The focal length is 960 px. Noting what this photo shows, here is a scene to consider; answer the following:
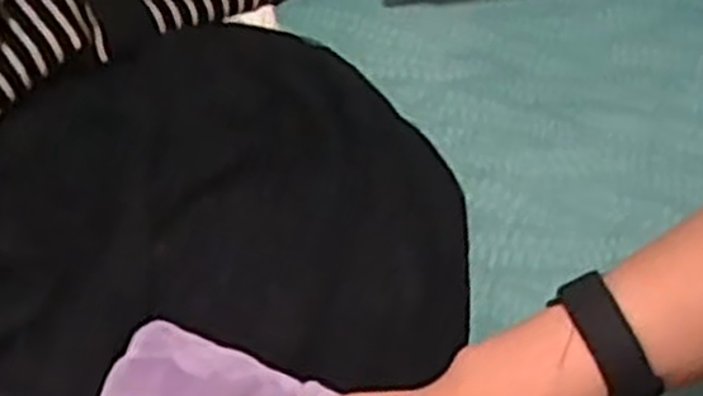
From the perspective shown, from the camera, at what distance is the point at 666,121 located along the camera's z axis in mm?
700

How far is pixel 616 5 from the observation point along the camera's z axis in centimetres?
75.6

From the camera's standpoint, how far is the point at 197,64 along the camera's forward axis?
2.300ft

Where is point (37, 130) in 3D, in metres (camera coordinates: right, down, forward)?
(-0.211, -0.047, 0.660)

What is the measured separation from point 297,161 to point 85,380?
0.615 ft

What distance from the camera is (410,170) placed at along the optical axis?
0.667 m

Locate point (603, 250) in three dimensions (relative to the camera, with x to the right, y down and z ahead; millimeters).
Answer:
(168, 34, 638)

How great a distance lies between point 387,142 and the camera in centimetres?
67.8

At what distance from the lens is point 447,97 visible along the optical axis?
2.359 ft

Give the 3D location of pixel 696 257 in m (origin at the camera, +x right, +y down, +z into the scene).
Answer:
(0.154, 0.026, 0.427)

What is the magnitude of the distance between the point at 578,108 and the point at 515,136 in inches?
2.26

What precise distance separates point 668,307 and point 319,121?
30.9cm

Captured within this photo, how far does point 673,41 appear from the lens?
28.90 inches

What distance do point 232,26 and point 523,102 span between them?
0.769 feet

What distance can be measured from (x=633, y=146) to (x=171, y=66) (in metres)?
0.341

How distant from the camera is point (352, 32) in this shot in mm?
766

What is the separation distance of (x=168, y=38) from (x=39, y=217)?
0.186 meters

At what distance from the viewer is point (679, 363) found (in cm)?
43.6
